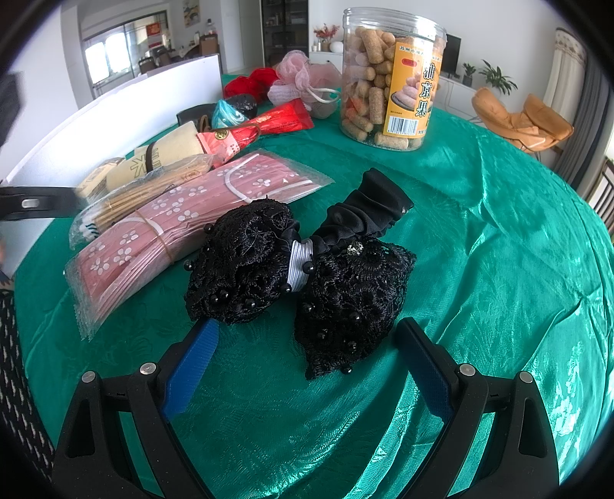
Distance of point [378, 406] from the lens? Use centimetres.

9cm

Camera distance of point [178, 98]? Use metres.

0.28m

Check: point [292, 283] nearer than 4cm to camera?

No

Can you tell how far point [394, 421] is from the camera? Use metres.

0.08m

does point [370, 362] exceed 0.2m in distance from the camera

No

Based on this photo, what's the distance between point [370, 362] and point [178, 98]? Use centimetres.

42cm

